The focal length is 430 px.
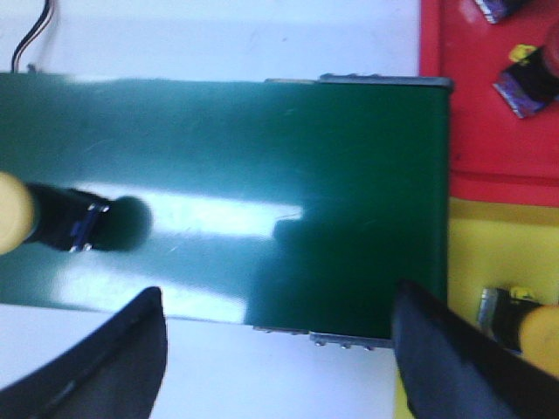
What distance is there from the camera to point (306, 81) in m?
0.26

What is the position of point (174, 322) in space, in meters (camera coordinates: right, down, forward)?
(-0.077, 0.092, 0.324)

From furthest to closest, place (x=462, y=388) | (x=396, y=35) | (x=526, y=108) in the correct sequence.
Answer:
(x=396, y=35)
(x=526, y=108)
(x=462, y=388)

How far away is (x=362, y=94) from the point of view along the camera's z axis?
25.5 cm

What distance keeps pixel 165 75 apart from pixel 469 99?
9.06 inches

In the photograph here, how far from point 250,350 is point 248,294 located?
0.09 metres

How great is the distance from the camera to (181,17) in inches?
13.47

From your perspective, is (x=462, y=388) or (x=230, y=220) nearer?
(x=462, y=388)

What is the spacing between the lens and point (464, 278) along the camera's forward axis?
1.009ft

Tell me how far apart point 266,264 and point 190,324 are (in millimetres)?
107

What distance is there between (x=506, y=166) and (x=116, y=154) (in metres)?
0.27

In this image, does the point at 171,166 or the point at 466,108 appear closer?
the point at 171,166

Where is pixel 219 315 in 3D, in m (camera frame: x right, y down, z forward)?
(-0.033, 0.067, 0.250)

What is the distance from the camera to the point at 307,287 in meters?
0.25

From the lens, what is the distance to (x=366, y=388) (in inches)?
12.17

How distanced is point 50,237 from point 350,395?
0.740 feet

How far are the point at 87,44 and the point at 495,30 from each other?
312mm

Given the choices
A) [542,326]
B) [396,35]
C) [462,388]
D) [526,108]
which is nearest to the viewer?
[462,388]

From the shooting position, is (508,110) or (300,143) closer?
(300,143)

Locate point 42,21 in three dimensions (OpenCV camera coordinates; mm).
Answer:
(-185, -141, 343)

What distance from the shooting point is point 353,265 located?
0.815 ft

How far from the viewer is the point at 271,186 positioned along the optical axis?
255mm

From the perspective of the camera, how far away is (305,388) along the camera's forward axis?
31.2 cm
